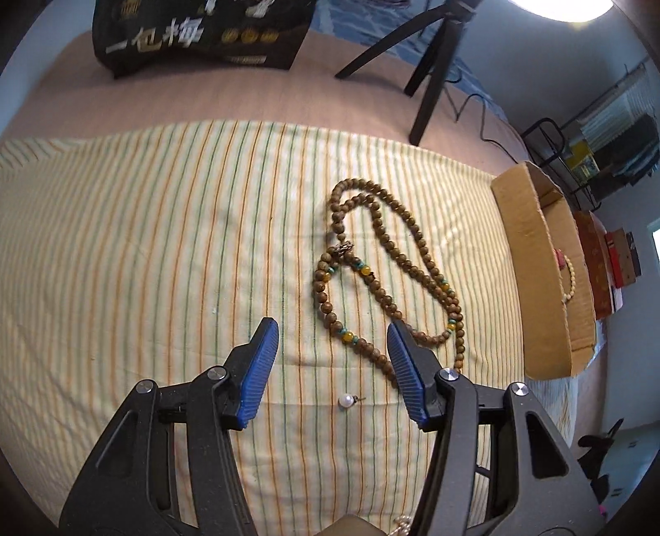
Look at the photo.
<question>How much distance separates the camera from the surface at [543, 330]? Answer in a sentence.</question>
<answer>I'd estimate 0.189m.</answer>
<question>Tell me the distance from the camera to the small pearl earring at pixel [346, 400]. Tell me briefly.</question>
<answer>Around 0.134m.</answer>
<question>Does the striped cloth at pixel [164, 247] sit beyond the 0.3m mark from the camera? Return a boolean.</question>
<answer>false</answer>
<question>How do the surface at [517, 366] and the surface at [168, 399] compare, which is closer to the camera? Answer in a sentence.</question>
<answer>The nearer one is the surface at [168, 399].</answer>
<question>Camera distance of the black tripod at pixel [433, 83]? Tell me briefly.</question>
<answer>Looks like 0.203m.</answer>
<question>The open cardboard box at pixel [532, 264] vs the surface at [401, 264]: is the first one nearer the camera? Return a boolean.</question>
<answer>false</answer>
